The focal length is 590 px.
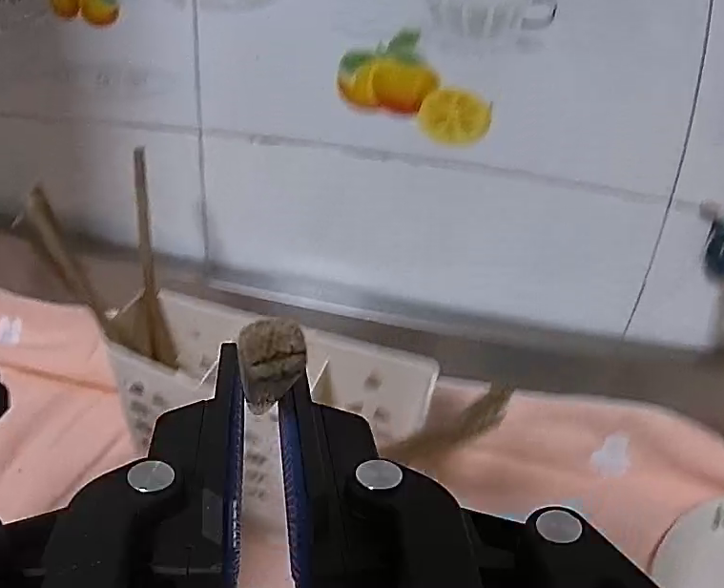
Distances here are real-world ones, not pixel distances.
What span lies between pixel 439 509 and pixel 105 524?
1.74 inches

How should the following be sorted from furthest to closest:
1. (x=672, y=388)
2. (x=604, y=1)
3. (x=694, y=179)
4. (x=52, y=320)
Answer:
(x=52, y=320), (x=672, y=388), (x=694, y=179), (x=604, y=1)

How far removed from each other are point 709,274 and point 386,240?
23.9cm

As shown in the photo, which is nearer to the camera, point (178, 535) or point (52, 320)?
point (178, 535)

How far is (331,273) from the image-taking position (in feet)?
1.425

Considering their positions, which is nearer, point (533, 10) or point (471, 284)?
point (533, 10)

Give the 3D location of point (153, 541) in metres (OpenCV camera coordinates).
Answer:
(-0.026, 0.034, 0.070)

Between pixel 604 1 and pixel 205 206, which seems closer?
pixel 604 1

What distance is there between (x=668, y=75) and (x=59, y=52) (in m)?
0.427

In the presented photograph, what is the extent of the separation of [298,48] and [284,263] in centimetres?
16.3

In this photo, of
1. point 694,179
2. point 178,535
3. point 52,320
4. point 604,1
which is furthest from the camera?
point 52,320

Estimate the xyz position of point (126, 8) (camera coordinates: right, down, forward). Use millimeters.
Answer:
(-158, -196, 346)

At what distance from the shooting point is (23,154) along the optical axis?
0.435m

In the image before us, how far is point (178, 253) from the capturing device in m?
0.456

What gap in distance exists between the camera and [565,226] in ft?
1.227

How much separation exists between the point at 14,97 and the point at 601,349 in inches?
19.74

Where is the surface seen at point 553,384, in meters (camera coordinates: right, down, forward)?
(0.142, 0.068, 0.414)

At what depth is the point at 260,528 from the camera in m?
0.377

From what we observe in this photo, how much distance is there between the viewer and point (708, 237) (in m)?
0.354

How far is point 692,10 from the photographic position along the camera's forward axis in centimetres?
27.8

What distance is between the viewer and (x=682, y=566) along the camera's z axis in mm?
350

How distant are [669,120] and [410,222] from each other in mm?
187

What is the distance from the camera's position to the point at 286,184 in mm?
400
